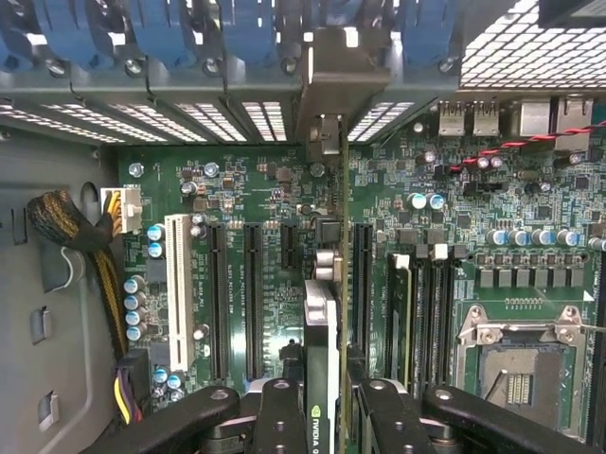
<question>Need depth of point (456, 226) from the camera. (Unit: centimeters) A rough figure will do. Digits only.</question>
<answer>21</answer>
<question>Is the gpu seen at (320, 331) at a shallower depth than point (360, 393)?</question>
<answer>No.</answer>
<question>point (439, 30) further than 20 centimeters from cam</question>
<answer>No.</answer>
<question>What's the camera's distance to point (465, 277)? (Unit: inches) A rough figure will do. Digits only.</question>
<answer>8</answer>
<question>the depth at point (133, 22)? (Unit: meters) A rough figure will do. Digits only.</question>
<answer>0.08</answer>
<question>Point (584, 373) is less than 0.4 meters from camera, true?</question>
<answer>Yes.</answer>
